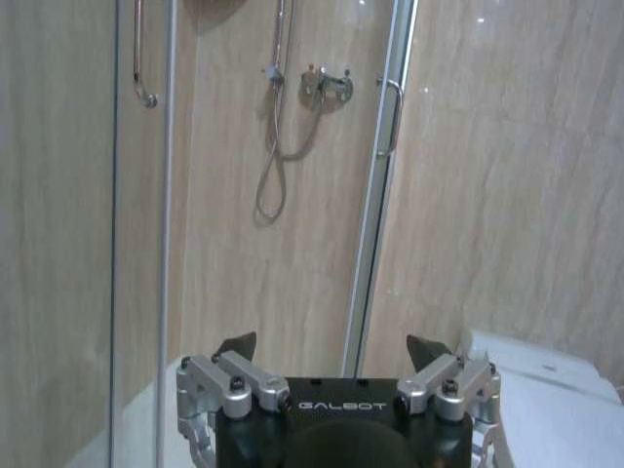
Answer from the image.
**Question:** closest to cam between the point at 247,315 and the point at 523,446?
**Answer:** the point at 523,446

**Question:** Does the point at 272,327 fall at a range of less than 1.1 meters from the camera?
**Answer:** no

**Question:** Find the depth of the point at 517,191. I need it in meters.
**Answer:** 1.23 meters

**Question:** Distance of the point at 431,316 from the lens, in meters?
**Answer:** 1.33 meters

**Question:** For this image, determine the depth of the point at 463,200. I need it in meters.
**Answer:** 1.26 meters

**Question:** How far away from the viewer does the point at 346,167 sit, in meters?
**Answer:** 1.32 meters

